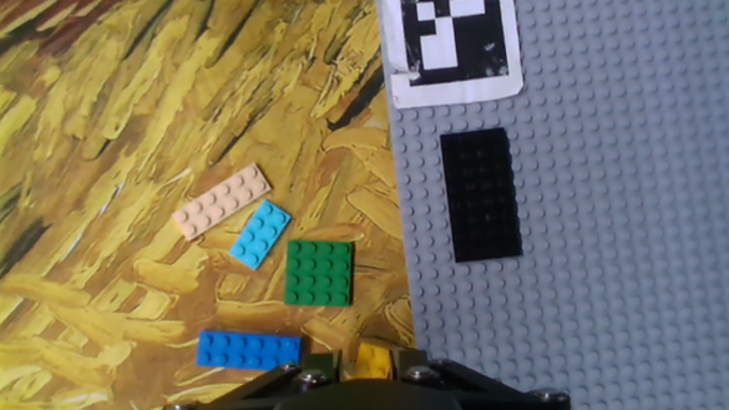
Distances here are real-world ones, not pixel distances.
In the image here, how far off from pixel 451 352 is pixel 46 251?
0.206 metres

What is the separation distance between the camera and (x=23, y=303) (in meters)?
0.283

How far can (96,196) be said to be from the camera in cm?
28.5

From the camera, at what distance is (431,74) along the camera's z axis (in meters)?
0.282

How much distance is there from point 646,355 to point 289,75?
0.728ft

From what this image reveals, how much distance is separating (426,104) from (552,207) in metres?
0.080

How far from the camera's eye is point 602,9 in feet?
0.927

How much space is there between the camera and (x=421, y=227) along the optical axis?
27.6 centimetres

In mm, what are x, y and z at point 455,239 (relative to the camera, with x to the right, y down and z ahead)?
(44, 17, 273)

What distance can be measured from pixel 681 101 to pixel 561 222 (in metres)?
0.085

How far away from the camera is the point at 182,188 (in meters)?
0.284

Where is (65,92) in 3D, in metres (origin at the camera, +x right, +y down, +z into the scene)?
(-0.151, -0.057, 0.290)

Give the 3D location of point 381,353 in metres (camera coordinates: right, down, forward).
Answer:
(0.008, 0.071, 0.270)

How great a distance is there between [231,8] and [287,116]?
6.3 centimetres

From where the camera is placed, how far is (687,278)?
271mm

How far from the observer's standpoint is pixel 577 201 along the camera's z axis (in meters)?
0.275

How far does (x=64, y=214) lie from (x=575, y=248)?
0.253 meters

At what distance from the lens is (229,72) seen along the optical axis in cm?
28.7
